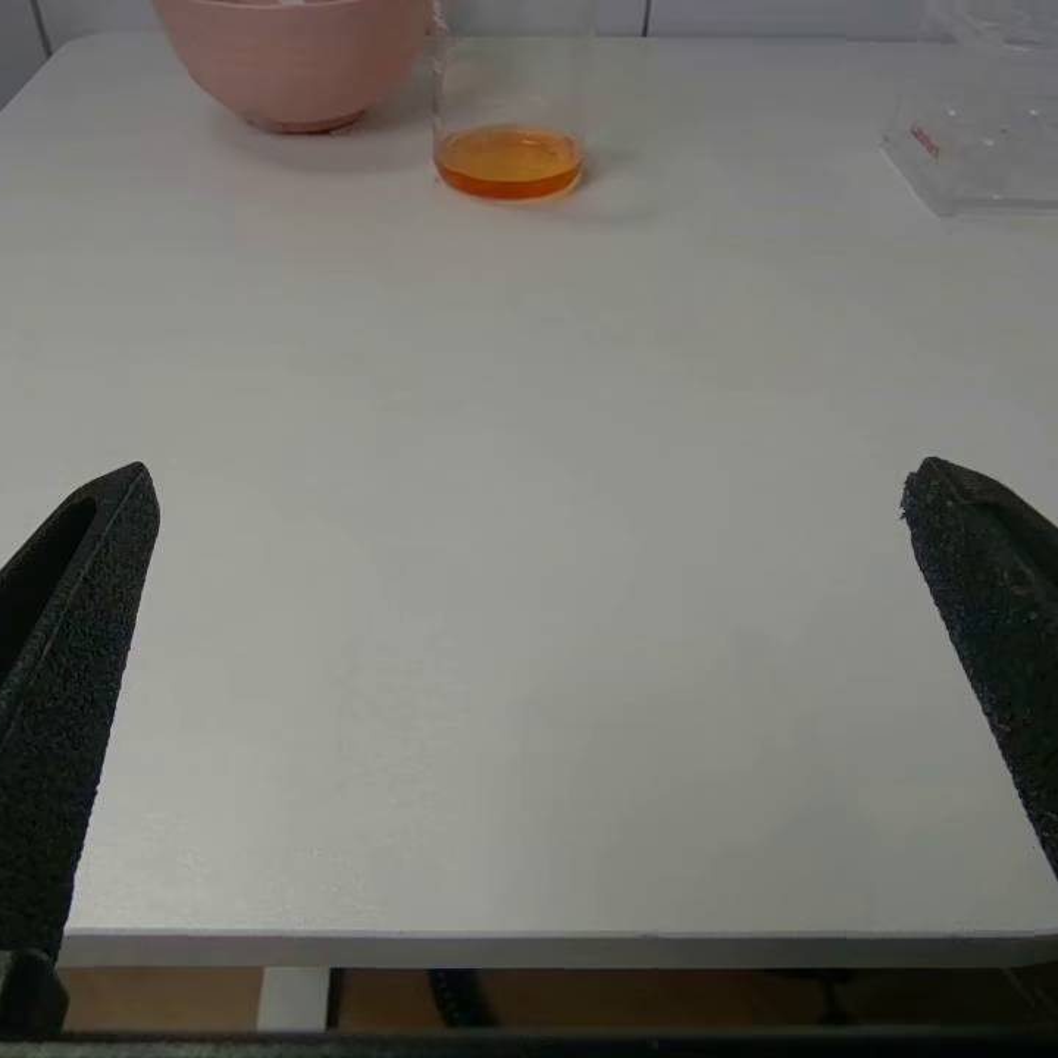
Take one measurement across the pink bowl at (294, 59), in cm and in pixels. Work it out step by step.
Real size ≈ 11.7 cm
Edges: (184, 66), (415, 66)
Apparent size = 415 − 184 = 231 px
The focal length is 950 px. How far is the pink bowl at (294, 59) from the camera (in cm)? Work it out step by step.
Distance = focal length × real size ÷ apparent size = 950 × 11.7 ÷ 231 = 48.1 cm
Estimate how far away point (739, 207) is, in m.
0.448
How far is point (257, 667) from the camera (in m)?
0.261
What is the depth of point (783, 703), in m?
0.252
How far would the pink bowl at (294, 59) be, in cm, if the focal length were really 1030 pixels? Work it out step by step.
Distance = focal length × real size ÷ apparent size = 1030 × 11.7 ÷ 231 = 52.2 cm
